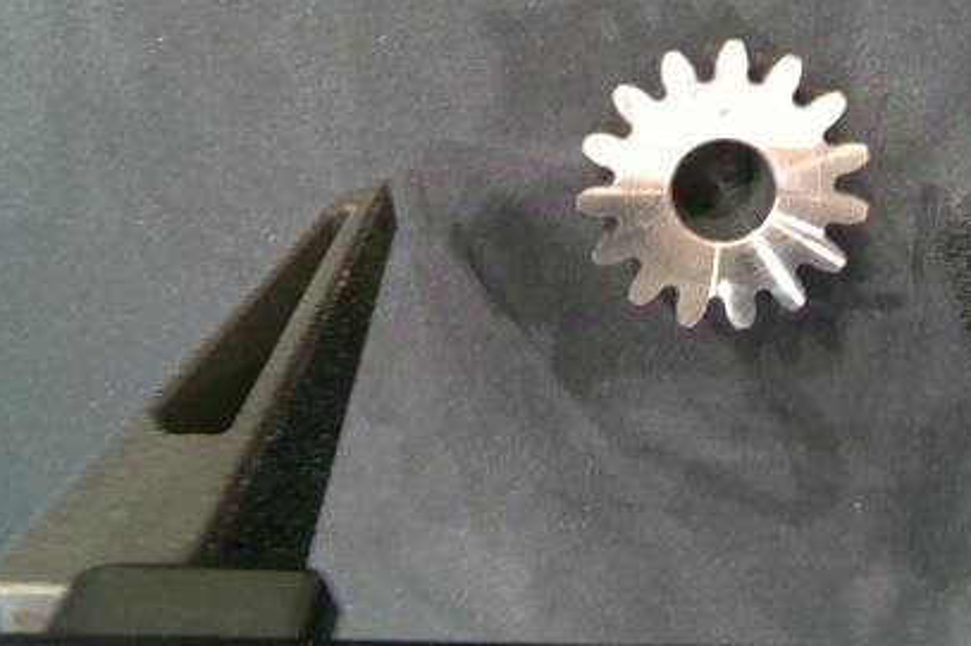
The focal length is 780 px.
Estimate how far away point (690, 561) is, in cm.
15.6
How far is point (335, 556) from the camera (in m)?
0.158
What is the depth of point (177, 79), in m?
0.133
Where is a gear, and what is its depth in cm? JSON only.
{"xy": [721, 199], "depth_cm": 12.1}
